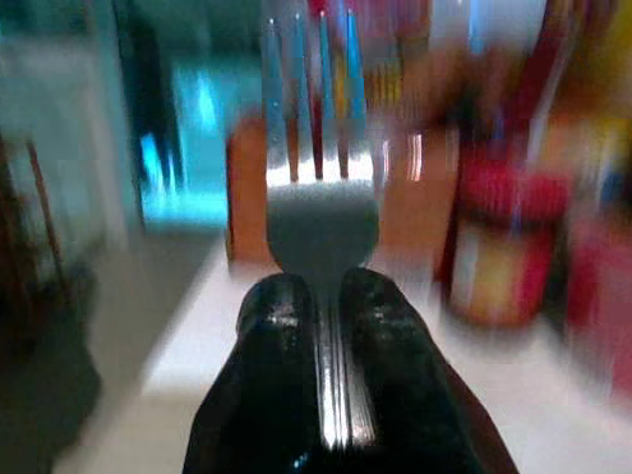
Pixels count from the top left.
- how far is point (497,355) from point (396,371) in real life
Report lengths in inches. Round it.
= 12
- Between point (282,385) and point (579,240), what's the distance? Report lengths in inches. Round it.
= 12
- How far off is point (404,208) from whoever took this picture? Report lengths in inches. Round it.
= 14
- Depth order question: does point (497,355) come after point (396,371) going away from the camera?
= Yes.
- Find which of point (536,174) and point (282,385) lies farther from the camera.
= point (536,174)
